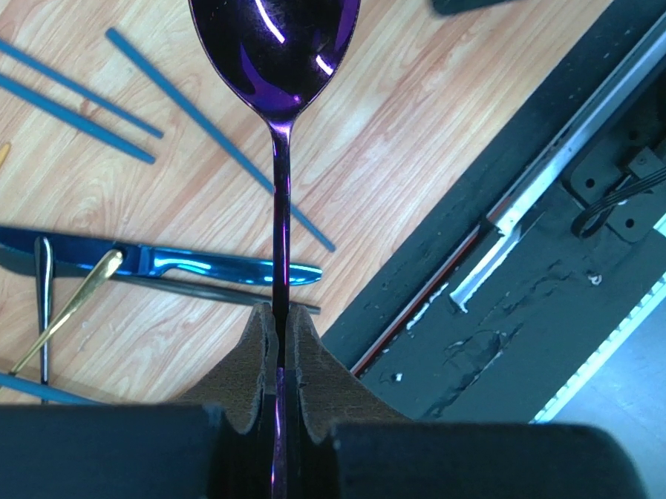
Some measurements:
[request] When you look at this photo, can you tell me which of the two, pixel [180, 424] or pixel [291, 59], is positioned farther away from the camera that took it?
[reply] Pixel [291, 59] is more distant.
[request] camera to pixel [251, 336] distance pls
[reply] About 11.2 centimeters from the camera.
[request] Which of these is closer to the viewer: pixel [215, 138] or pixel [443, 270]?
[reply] The nearer one is pixel [215, 138].
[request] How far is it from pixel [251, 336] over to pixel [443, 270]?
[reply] It comes to 24.6 centimeters.
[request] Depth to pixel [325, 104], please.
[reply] It's 30.1 centimeters away.
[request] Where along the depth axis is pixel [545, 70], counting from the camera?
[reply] About 32.2 centimeters from the camera.
